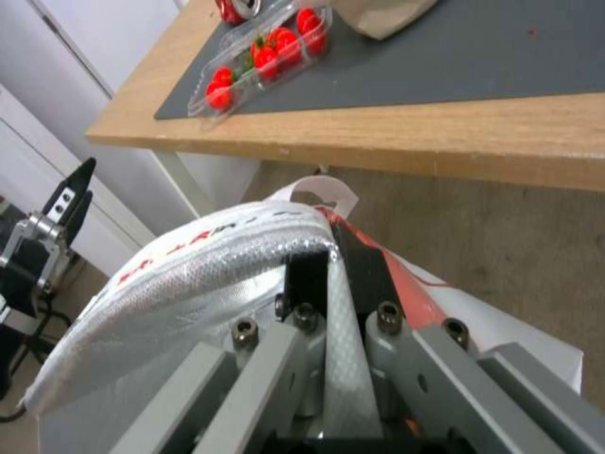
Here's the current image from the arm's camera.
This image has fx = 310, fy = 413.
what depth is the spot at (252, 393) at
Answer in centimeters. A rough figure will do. 7
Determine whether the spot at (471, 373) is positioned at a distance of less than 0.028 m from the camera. No.
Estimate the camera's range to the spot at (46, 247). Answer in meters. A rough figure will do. 0.27
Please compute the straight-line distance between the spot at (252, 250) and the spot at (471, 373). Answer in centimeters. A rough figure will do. 8
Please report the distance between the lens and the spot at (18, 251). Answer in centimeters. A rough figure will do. 27
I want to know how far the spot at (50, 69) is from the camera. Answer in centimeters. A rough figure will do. 100
